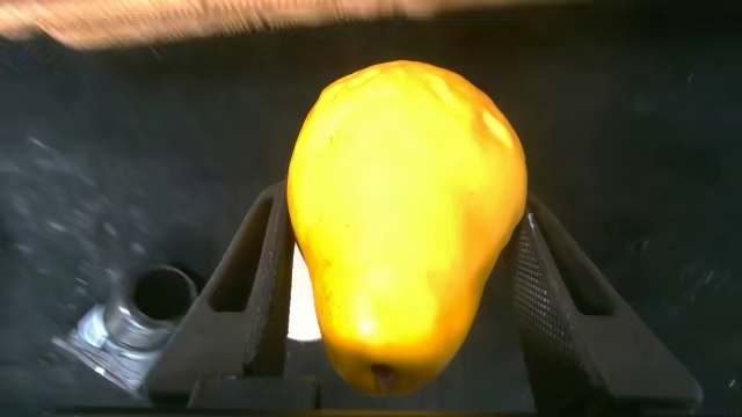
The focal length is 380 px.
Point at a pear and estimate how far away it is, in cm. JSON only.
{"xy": [405, 220], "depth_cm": 8.7}
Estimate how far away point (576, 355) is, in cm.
8.0
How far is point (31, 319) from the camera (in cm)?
28.2
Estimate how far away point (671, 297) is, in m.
0.22
